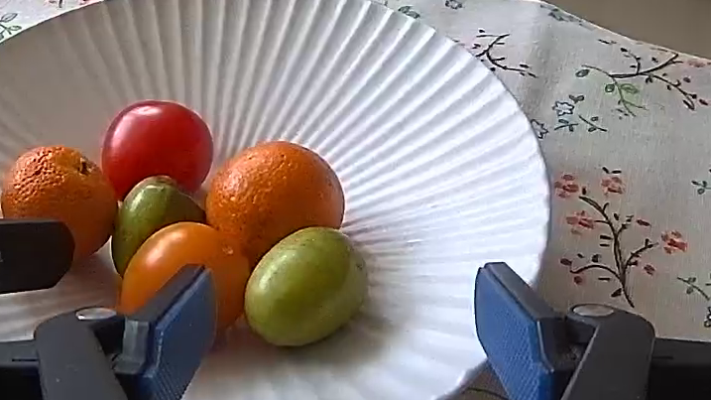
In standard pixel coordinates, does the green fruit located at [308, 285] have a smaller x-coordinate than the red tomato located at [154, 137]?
no

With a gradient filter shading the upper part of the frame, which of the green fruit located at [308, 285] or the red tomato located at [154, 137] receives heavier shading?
the red tomato

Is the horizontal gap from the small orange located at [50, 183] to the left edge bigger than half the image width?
no

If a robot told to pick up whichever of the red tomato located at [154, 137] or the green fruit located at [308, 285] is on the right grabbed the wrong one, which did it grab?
the red tomato

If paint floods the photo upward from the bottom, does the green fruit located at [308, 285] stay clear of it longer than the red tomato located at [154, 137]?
no

